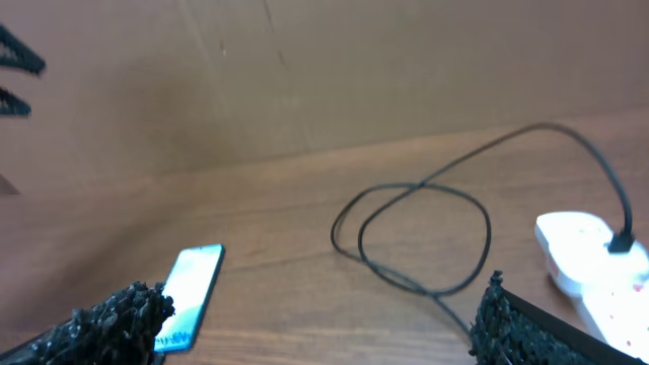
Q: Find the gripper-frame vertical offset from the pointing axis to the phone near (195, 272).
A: Down by 241 millimetres
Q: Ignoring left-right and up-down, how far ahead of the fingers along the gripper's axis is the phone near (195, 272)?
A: Approx. 298 millimetres
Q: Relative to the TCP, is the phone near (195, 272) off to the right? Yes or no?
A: No
